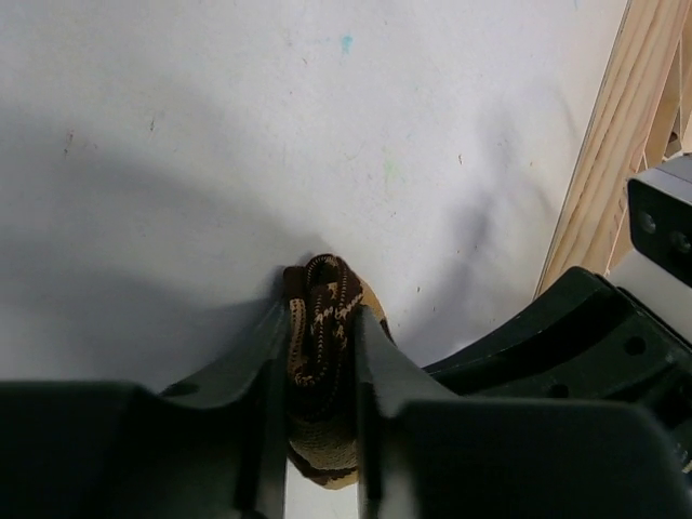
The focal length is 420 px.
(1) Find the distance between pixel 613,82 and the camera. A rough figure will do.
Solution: Approximately 386 millimetres
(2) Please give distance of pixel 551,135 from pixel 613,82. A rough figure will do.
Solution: Approximately 123 millimetres
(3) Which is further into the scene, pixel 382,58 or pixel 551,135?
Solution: Pixel 551,135
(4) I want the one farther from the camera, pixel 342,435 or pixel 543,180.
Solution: Pixel 543,180
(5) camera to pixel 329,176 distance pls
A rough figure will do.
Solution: Approximately 164 millimetres
